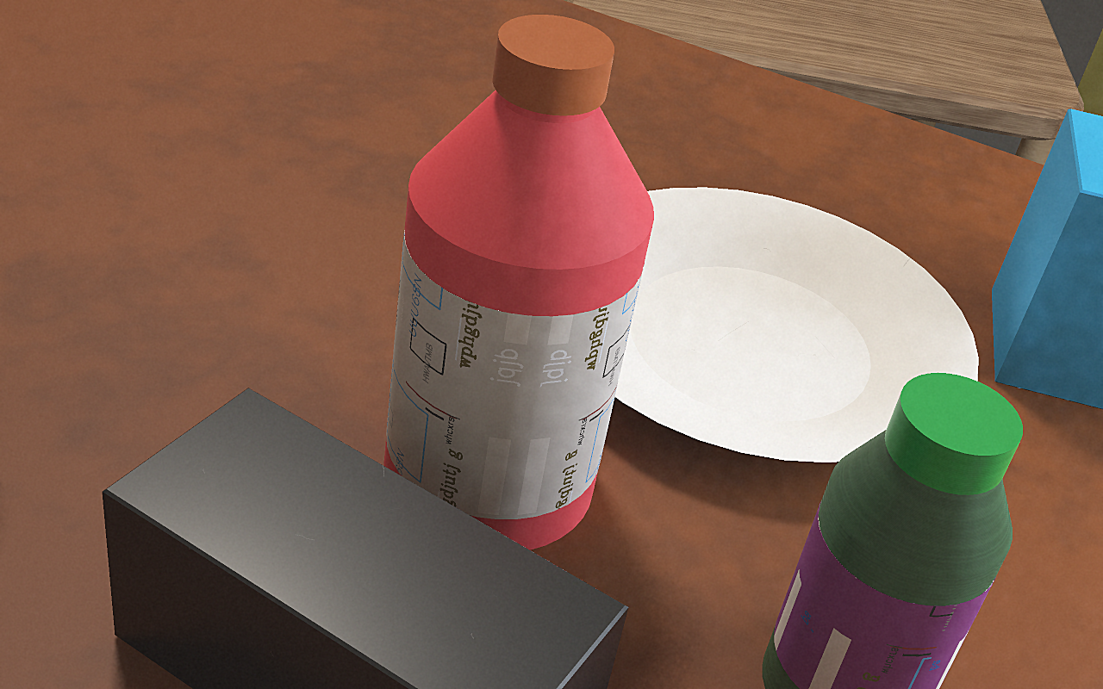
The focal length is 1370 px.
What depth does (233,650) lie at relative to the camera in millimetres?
343

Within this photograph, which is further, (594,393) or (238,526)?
(594,393)

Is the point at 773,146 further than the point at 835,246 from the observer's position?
Yes

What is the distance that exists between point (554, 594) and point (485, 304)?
0.258 feet

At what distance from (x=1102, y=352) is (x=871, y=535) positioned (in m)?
0.212

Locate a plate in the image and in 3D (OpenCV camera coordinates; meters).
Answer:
(781, 326), at (0.088, -0.007, 0.524)

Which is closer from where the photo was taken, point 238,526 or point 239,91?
point 238,526

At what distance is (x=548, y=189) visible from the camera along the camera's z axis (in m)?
0.351

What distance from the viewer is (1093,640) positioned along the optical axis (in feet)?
1.395

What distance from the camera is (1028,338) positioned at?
0.507 metres

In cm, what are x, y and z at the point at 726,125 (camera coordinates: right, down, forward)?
(8.3, -10.4, 65.2)

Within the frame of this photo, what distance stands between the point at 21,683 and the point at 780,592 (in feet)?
0.719

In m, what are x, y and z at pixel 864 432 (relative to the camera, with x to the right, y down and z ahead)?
(0.107, 0.030, 0.468)

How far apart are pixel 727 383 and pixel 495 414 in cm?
13.5

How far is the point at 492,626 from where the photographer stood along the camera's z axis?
32.3 cm

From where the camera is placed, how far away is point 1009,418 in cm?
33.3

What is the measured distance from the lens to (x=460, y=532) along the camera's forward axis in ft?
1.133

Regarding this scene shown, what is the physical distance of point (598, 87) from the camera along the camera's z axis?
347mm
